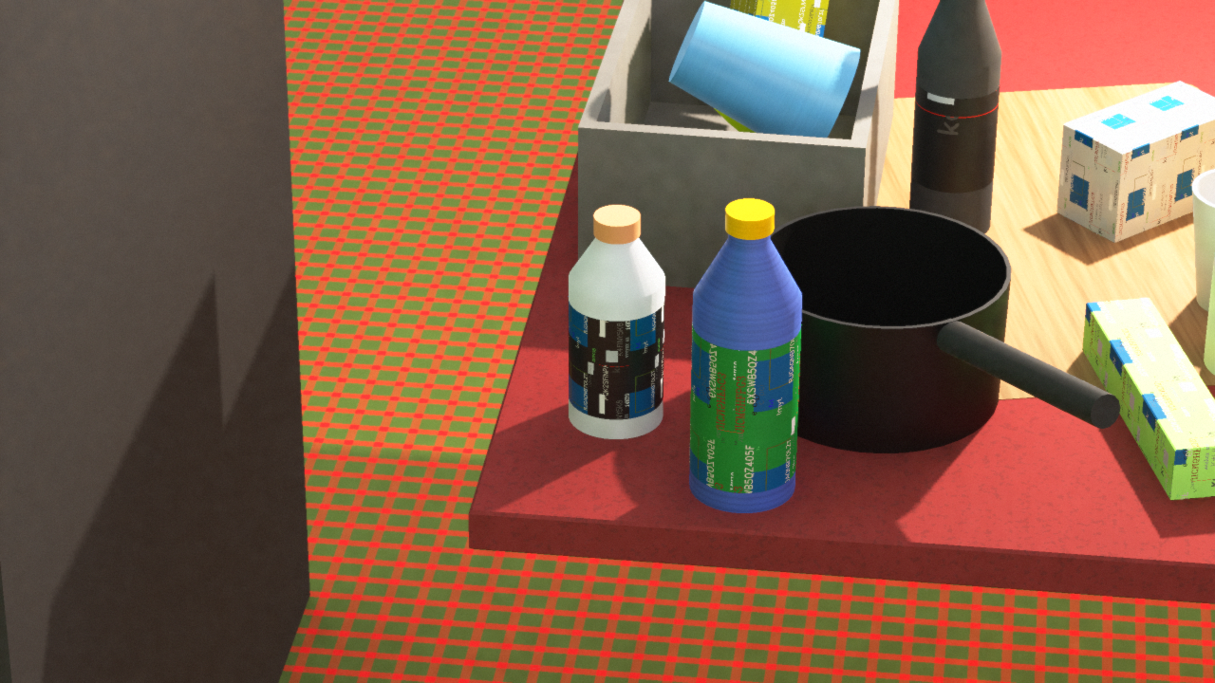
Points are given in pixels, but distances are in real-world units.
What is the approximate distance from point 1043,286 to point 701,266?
0.799 feet

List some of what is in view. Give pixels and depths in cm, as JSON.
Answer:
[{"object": "cup", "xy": [764, 72], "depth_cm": 241.8}, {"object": "bottle", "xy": [616, 331], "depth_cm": 223.8}]

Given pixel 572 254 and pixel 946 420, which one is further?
pixel 572 254

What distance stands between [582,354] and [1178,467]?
38.9 centimetres

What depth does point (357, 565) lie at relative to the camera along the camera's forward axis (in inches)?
132.79

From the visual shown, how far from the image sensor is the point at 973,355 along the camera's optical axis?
2189 mm

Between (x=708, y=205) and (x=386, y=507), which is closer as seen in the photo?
(x=708, y=205)

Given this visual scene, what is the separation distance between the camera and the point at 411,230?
3979mm

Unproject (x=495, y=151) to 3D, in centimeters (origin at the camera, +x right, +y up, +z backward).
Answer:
(-13.3, 22.8, -415.5)

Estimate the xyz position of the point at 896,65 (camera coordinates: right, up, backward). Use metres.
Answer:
(0.231, 0.221, -2.781)

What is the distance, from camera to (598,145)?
241.3cm

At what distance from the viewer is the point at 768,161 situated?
2399 mm

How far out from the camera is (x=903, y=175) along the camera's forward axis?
2.61m

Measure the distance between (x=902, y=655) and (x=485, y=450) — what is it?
0.54m

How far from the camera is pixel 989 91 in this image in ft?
8.10

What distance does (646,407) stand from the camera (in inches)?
89.58

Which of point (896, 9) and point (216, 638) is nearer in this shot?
point (896, 9)

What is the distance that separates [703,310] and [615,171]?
0.30 meters
